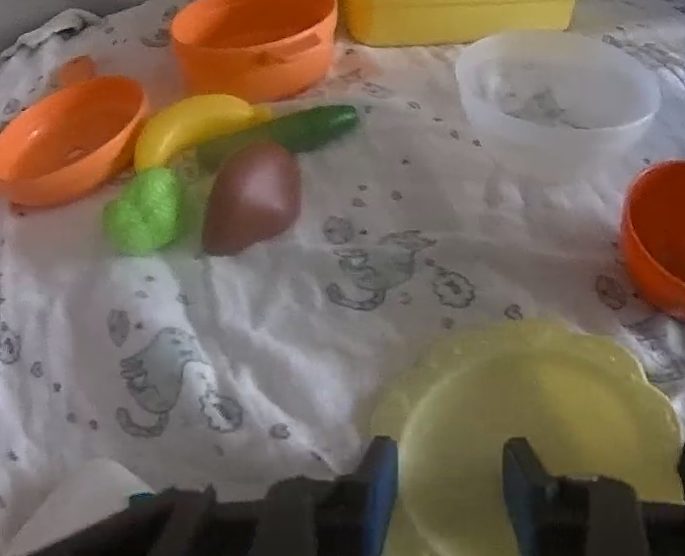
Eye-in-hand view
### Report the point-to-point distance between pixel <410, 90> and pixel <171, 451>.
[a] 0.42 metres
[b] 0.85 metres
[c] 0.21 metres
[c] 0.21 metres

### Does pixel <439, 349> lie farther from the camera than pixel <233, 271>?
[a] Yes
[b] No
[b] No

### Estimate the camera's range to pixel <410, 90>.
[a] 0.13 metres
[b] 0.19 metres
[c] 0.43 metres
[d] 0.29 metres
[d] 0.29 metres

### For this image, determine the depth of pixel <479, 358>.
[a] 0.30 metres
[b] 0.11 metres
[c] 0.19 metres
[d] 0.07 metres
[c] 0.19 metres

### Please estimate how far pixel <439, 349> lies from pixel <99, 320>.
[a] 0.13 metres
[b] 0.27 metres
[a] 0.13 metres

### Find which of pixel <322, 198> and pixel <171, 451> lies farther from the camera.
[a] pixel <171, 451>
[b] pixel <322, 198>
[b] pixel <322, 198>

